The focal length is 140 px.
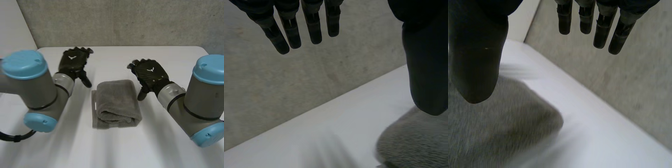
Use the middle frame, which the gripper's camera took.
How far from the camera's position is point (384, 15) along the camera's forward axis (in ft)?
2.380

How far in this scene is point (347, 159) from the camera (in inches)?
10.94

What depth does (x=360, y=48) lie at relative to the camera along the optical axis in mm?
701

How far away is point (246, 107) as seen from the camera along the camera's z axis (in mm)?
565

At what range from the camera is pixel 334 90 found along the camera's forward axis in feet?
2.234

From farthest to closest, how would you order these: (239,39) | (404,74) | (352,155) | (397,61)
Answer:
(397,61), (404,74), (239,39), (352,155)

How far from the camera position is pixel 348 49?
2.235 feet

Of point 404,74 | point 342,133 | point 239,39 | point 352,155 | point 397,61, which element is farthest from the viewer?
point 397,61

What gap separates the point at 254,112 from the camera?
1.893ft

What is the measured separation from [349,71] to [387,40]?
27.9 centimetres

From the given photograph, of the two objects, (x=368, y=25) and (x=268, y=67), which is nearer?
(x=268, y=67)

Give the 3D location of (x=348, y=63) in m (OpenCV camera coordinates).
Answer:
(0.064, -0.109, 0.690)

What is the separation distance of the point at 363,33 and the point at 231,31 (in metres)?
0.570

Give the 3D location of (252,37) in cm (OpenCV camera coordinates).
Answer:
(-33.5, -19.0, 54.4)

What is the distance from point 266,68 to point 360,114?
16.75 inches

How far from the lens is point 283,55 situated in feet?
1.932

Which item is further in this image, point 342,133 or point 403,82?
point 403,82

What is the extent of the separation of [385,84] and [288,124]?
1.473ft

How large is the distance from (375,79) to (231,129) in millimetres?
690

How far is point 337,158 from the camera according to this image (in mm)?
291

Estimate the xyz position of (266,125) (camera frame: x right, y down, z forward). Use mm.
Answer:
(-304, 176, 597)

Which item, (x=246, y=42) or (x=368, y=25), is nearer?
(x=246, y=42)

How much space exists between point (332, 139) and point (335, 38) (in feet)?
1.522
